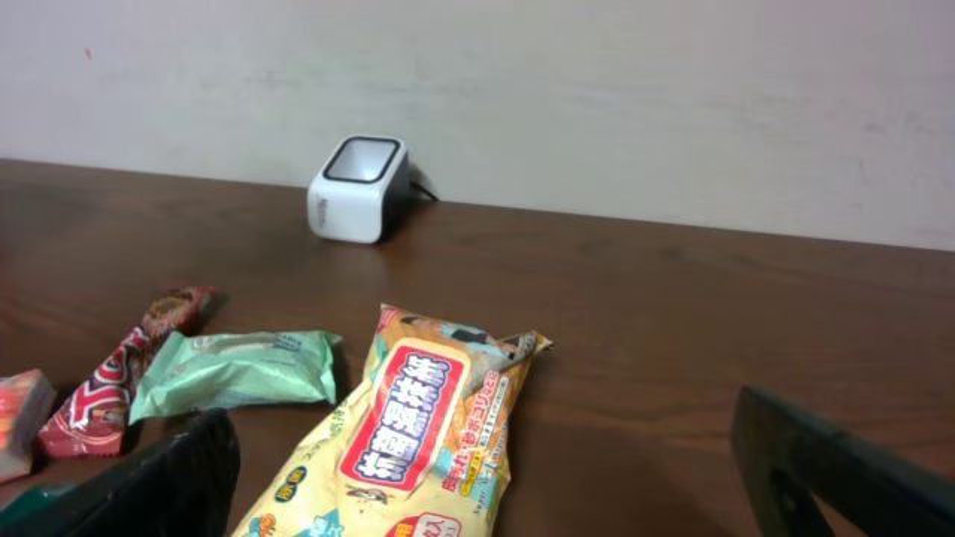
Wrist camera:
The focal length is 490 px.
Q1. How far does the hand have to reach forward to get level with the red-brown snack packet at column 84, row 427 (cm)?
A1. Around 15.1 centimetres

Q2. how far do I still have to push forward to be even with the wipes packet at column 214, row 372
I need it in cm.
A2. Around 17.3 centimetres

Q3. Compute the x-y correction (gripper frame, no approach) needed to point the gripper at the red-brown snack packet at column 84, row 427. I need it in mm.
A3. Left: 237 millimetres, then down: 139 millimetres

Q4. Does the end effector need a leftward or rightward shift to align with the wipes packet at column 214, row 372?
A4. Left

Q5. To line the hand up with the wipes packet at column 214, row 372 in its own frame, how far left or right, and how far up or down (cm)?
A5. Left: 16.3 centimetres, then down: 11.4 centimetres

